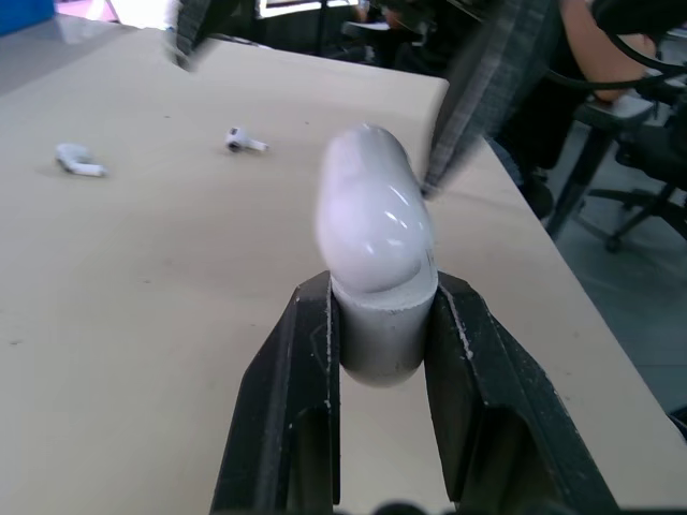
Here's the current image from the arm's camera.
Q1. Which sits in front relative to the camera, the glossy white rounded earbud case @ (373, 232) or the surface at (660, 423)?
A1. glossy white rounded earbud case @ (373, 232)

Q2. The surface at (262, 152) vs the surface at (365, 347), which is nearer the lens?
A2. surface at (365, 347)

Q3. Distance of the surface at (459, 135) from the lens (centimeters)? Leave out the unit.
A3. 8.8

Q4. depth from camera for the surface at (485, 329)
[centimeters] Leave out the unit.
A4. 7.0

